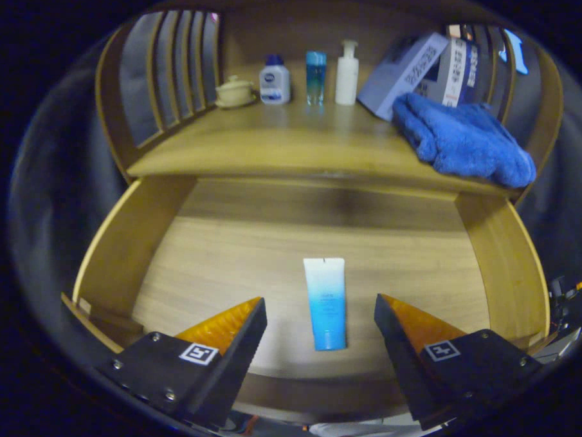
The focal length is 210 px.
Question: distance from camera to the lidded pot located at x=235, y=91? Report lengths in millimeters.
Answer: About 344 millimetres

Question: From the camera, how far is the spot at pixel x=334, y=104? Report lengths in millimeters.
Answer: About 382 millimetres

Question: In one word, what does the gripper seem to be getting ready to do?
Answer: Grasping

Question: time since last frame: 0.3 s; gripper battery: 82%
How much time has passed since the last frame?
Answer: 0.3 s

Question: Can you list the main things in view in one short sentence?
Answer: I can see a lidded cup, some bottles, boxes, a blue towel, a tube in an open drawer and two gripper jaws.

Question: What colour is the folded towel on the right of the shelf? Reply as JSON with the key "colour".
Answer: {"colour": "blue"}

